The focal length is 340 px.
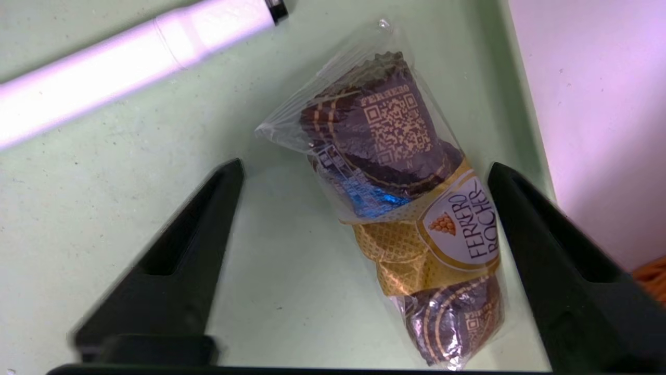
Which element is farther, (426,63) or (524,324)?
(524,324)

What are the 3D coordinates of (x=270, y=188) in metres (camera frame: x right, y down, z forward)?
(-0.025, 0.000, 0.130)

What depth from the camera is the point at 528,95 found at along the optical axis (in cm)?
12.3

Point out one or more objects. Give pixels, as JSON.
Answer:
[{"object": "small clear-wrapped chocolate snack", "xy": [400, 208]}]

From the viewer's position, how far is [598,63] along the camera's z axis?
0.131 meters

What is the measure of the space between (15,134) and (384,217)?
11.4cm

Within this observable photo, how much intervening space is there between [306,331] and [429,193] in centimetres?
9.1

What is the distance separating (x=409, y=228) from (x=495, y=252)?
1.38 inches

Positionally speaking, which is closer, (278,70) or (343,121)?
(343,121)

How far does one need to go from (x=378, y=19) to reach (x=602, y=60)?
91mm

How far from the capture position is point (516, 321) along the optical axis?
0.164 m

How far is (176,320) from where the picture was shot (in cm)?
7.1

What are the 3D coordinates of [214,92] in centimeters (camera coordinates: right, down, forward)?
(-4.2, -3.4, 11.7)

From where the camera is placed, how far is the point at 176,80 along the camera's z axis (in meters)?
0.114

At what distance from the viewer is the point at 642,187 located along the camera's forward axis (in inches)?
5.95

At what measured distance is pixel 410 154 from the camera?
10.0 centimetres

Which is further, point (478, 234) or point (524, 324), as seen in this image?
point (524, 324)

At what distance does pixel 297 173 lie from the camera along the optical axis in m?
0.129
